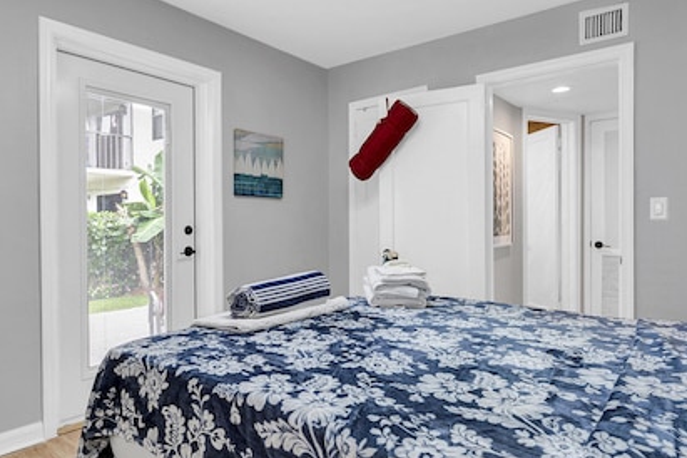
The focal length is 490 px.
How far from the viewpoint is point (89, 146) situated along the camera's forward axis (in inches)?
105

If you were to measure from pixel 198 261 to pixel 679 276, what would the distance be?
287 centimetres

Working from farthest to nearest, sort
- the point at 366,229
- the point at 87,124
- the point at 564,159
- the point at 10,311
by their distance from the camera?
the point at 564,159
the point at 366,229
the point at 87,124
the point at 10,311

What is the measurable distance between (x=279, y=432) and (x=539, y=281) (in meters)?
4.68

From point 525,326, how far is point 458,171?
1788 mm

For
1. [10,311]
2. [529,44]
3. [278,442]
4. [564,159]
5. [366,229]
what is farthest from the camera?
[564,159]

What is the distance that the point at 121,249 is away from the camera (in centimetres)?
282

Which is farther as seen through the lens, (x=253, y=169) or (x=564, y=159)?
(x=564, y=159)

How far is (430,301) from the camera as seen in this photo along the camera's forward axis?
2.42 meters

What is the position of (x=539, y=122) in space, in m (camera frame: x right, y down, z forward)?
(2.06, -1.12, 5.30)

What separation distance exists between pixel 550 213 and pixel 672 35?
2.56m

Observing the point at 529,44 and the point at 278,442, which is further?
the point at 529,44

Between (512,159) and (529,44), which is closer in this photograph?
(529,44)

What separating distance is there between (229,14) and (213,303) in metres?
1.90

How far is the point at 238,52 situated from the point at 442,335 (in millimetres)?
2624

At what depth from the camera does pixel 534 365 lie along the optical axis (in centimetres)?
139

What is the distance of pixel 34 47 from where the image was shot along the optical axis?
235cm

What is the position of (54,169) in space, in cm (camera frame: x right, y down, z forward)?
(-146, -30, 240)

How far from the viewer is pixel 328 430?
988 mm

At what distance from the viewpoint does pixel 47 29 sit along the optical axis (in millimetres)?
2396

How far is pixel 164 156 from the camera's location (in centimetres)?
306

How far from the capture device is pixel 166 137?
3.07 metres

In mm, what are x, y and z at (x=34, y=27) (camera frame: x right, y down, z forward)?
(-1534, -997, 2355)
